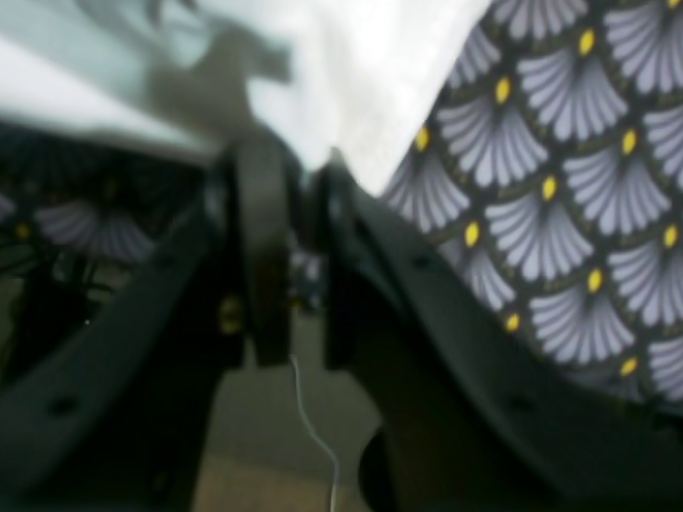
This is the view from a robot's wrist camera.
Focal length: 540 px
How far away from the viewer does the point at (89, 222) sit? Reply in plain English.

Roughly 13 cm from the viewpoint.

Estimate how far the cloth @ (415, 40) lies from the point at (508, 232) in the physical scene. Reply in plain English.

Estimated: 6 cm.

When you look at this picture and think about how far things are from the camera, which would you say is nearer, the point at (602, 197) or the cloth @ (415, 40)? Reply in plain English.

The cloth @ (415, 40), I think.

what depth is the point at (194, 101) at
Reply in plain English.

Its depth is about 12 cm.

I need to know: is the point at (381, 323) over 6 cm from the camera? Reply YES or NO.

YES

How far away does the point at (391, 71) sit from the point where this was shot? Reply in plain English.

I'd estimate 12 cm.

distance from camera to the point at (508, 232)? Reply in plain English.

It's roughly 15 cm from the lens.

How far off is the point at (636, 275) from whoever took this picture? Reply in plain English.

The depth is 16 cm.

